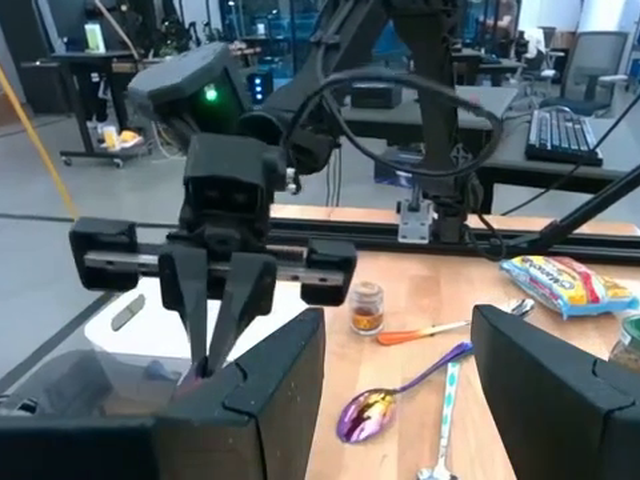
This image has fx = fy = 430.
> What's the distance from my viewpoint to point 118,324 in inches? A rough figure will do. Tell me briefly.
Roughly 18 inches from the viewpoint.
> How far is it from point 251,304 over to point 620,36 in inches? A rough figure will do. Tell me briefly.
Somewhere around 171 inches.
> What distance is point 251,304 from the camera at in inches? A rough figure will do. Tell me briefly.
Maybe 11 inches.
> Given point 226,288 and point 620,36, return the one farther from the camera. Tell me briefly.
point 620,36
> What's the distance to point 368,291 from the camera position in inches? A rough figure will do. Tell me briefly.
The camera is 20 inches from point 368,291.
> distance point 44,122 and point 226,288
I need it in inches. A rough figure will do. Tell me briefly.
approx 235 inches
